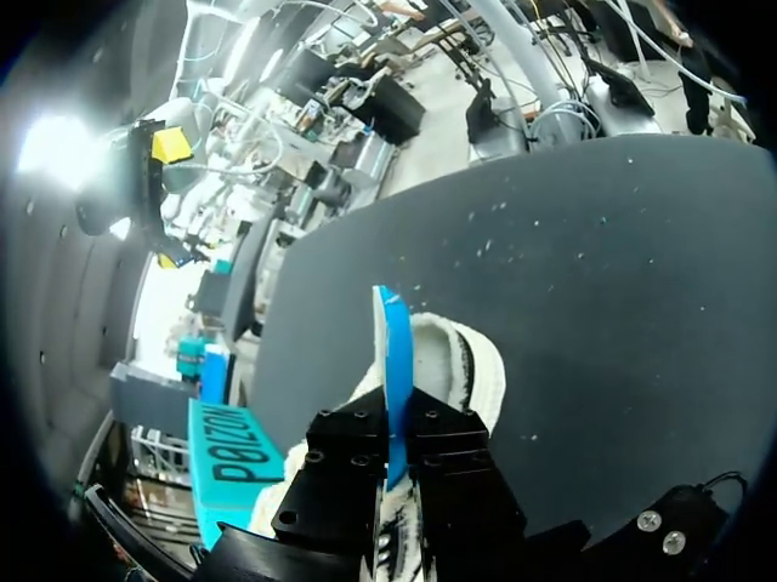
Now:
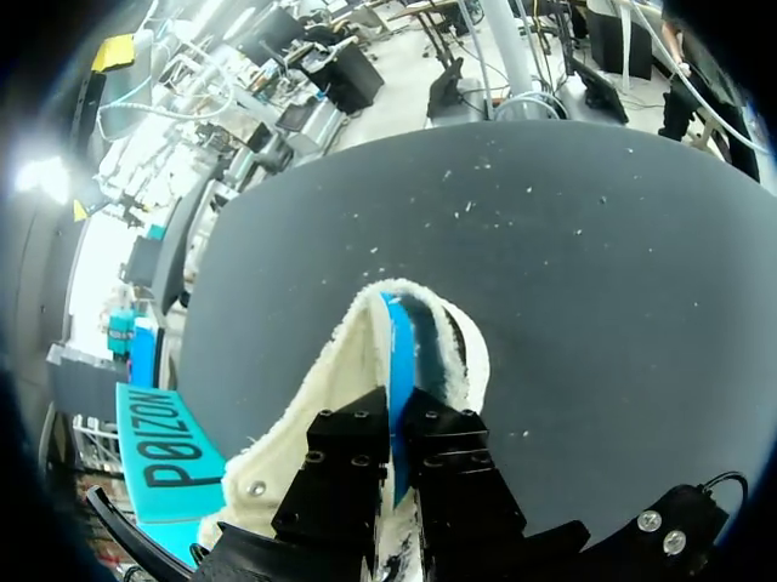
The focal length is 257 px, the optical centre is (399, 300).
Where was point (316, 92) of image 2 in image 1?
[362, 127]
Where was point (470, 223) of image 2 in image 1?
[490, 260]
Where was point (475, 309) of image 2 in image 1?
[495, 334]
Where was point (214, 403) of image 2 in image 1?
[284, 418]
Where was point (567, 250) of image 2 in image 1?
[571, 274]
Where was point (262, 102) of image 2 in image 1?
[312, 141]
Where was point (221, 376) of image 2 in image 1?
[292, 395]
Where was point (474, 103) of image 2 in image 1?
[510, 123]
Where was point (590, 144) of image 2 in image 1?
[593, 164]
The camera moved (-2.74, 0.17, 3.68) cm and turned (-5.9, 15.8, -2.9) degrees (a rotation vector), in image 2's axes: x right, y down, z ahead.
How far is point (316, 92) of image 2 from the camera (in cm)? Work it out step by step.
Same point in image 1: (362, 127)
Lens distortion: too large to triangulate
Depth by eye ≈ 158.4 cm
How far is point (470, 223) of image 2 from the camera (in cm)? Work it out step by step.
Same point in image 1: (490, 260)
Lens distortion: small
Without the rotation = (490, 260) rotated by (5.9, -15.8, 2.9) degrees = (419, 238)
Shift in x = 419 - 470 = -51 px
Pixels from centre = 419 - 399 = 20 px
Depth = (focal length · move right - pixels from centre · move ahead) / shift = (257 · (-2.74) - 20 · 3.68) / (-51) = (-704.18 - 73.6) / (-51) = -777.78 / (-51) = 15.3 cm
